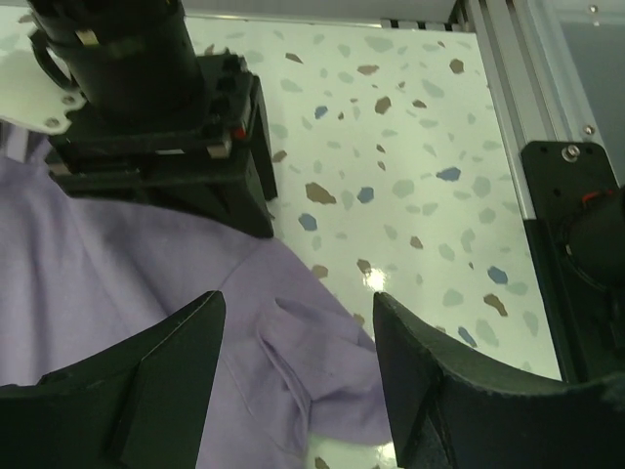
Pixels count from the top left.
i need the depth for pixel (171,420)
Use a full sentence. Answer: Pixel (171,420) has a depth from the camera of 3.7 in.
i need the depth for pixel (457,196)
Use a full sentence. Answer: Pixel (457,196) has a depth from the camera of 12.0 in.
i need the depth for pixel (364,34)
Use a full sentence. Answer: Pixel (364,34) has a depth from the camera of 14.5 in.
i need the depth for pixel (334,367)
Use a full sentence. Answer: Pixel (334,367) has a depth from the camera of 9.7 in.
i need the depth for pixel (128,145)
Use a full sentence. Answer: Pixel (128,145) has a depth from the camera of 7.1 in.
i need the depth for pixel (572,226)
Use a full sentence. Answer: Pixel (572,226) has a depth from the camera of 10.9 in.
